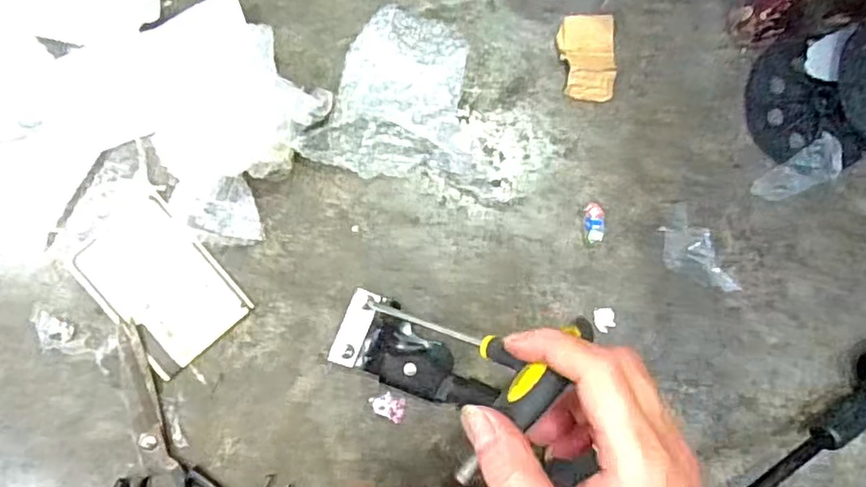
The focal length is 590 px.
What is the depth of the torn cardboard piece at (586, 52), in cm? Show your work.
Edge pixels: (586, 14), (586, 102)
Physical size ~ 7.3 cm
Size in pixels = 102 - 14 = 88 px
Distance = focal length * physical size / size in pixels = 590 * 7.3 / 88 = 48.9 cm
